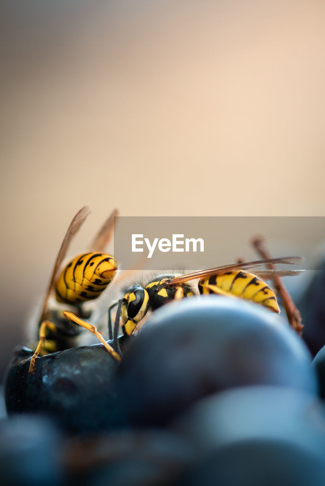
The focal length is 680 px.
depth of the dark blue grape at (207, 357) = 0.05 m
